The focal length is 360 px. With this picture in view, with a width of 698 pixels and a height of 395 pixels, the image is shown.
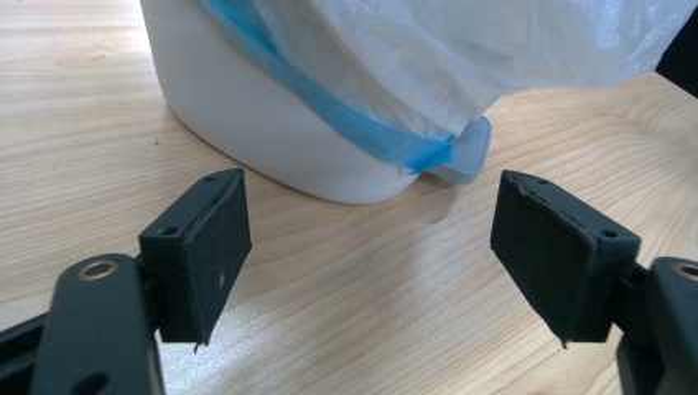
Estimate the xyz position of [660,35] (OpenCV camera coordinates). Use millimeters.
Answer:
(96, -50, 109)

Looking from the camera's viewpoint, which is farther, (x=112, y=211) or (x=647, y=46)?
(x=112, y=211)

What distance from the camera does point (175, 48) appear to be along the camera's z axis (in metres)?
0.168

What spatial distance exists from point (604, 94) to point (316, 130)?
39.7 cm

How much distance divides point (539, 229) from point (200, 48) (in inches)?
5.99

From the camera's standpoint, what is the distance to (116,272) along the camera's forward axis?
0.225 ft

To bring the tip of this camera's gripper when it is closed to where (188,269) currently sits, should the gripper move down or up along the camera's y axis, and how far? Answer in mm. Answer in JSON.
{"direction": "down", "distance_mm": 19}

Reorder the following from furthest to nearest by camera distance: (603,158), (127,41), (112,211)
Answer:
(603,158) → (127,41) → (112,211)

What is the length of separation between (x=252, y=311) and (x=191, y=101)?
115 mm

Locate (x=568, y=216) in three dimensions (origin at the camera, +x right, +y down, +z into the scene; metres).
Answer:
(0.050, 0.004, 0.081)

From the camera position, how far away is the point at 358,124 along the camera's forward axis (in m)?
0.151

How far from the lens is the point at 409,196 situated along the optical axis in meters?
0.227

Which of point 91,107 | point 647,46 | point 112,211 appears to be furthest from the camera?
point 91,107

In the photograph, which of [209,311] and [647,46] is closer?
[209,311]

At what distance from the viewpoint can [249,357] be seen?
0.148m

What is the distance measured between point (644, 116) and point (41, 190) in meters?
0.529

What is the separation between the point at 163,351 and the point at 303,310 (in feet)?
0.193

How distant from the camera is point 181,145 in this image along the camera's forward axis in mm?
207

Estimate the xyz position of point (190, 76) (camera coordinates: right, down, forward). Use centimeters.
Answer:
(-7.9, -6.0, 17.6)

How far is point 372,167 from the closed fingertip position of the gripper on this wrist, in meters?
0.071

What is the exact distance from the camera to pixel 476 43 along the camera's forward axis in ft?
0.344

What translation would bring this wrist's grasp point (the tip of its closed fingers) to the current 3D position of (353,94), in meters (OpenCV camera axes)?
(-0.003, -0.035, 0.030)

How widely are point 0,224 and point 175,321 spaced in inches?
5.53

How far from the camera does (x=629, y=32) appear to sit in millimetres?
92

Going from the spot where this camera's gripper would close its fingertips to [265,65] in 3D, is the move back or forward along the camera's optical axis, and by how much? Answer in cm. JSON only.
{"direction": "forward", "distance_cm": 3.4}

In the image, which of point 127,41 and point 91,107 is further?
point 127,41

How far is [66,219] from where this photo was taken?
0.537 feet
